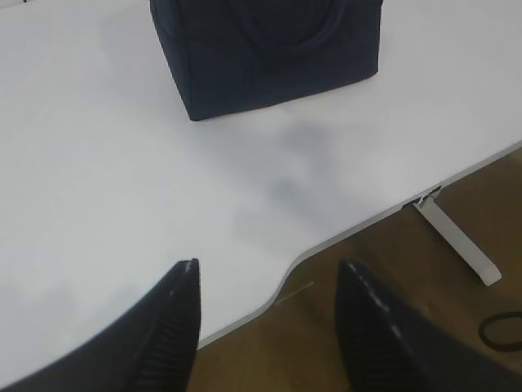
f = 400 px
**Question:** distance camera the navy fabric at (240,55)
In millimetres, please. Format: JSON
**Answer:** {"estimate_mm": 406}

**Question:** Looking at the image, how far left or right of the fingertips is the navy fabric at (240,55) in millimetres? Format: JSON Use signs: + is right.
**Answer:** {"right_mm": -28}

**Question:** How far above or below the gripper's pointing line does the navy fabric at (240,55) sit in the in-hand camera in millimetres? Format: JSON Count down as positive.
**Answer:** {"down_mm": -53}

